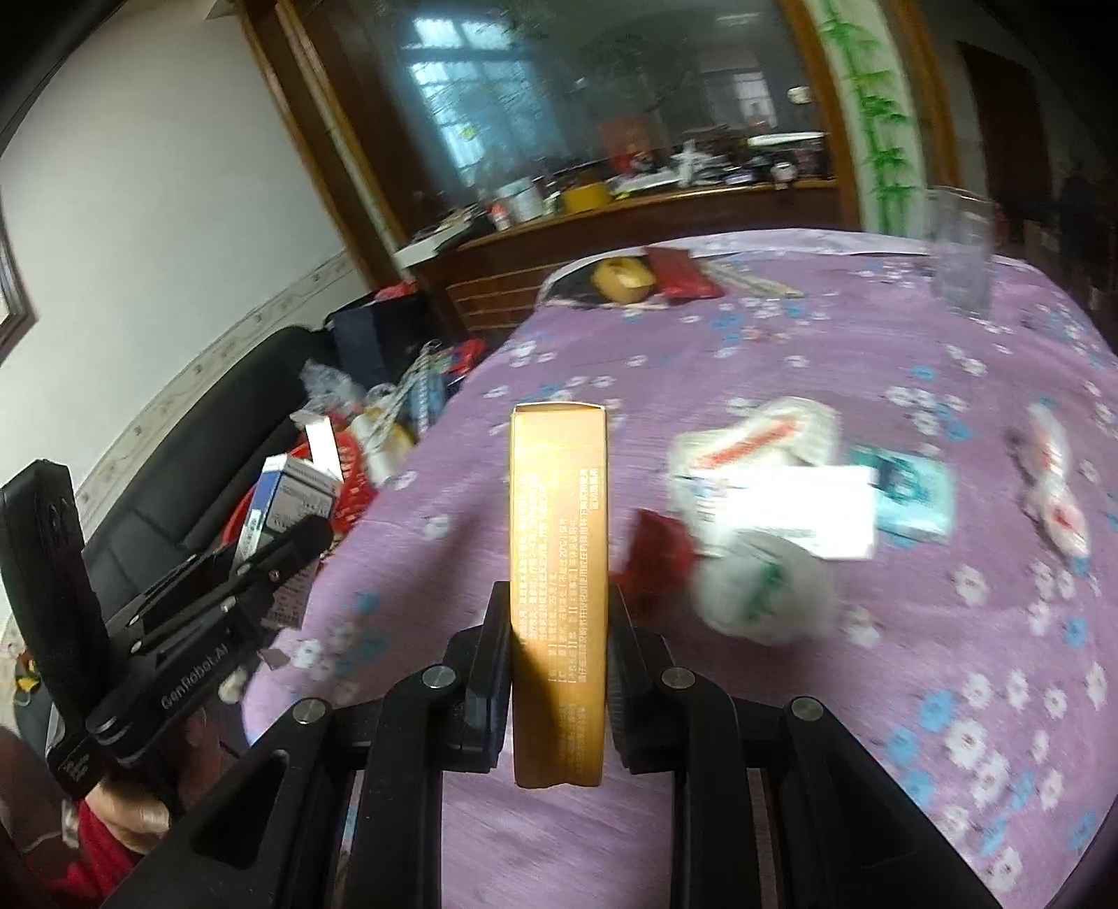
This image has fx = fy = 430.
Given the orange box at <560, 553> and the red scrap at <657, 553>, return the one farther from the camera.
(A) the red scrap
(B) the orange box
(A)
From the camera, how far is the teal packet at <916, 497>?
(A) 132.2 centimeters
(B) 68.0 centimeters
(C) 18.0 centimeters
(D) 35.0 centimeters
(C)
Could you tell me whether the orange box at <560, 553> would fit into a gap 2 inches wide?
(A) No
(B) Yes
(B)
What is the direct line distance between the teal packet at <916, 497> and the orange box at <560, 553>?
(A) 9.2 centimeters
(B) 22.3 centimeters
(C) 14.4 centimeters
(B)
